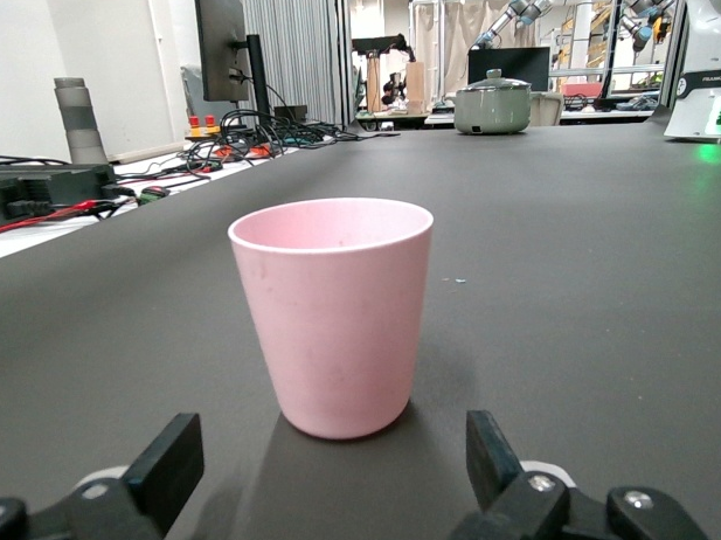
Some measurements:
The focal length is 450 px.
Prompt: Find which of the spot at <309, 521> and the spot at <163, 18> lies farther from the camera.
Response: the spot at <163, 18>

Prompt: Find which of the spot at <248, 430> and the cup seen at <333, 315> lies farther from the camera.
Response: the spot at <248, 430>

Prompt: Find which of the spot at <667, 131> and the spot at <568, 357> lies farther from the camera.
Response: the spot at <667, 131>

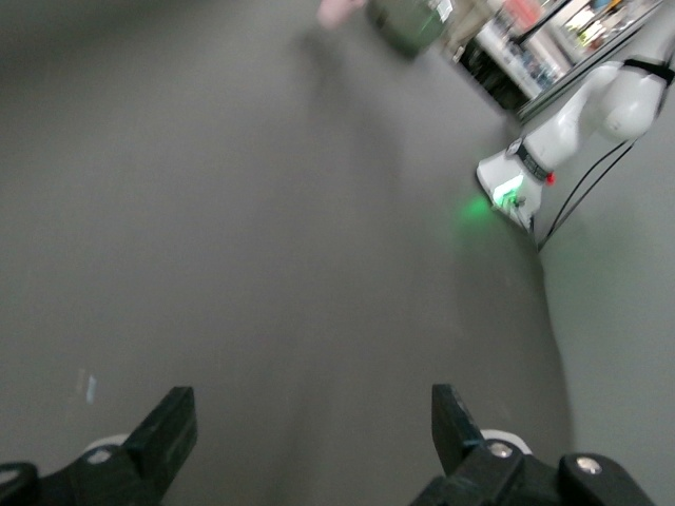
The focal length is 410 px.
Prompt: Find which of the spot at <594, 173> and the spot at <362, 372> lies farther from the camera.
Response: the spot at <594, 173>

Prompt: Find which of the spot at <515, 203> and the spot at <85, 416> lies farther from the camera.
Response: the spot at <515, 203>

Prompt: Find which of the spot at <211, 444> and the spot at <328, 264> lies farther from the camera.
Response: the spot at <328, 264>

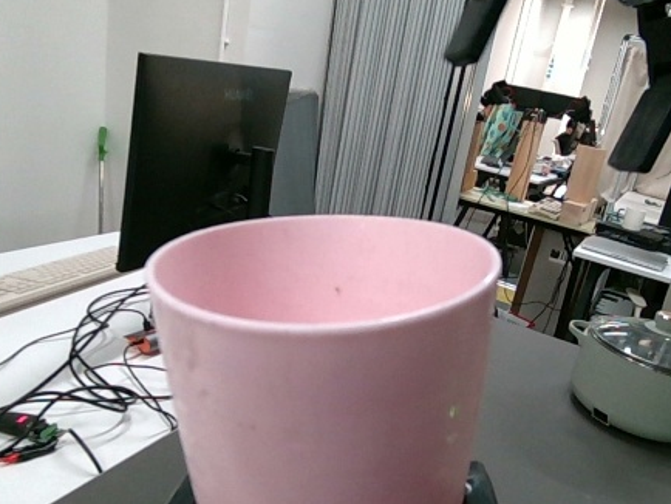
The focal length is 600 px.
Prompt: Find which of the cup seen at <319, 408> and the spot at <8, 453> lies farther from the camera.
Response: the spot at <8, 453>

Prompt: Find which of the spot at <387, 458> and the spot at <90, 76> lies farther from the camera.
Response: the spot at <90, 76>

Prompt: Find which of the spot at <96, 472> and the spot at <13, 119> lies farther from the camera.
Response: the spot at <13, 119>

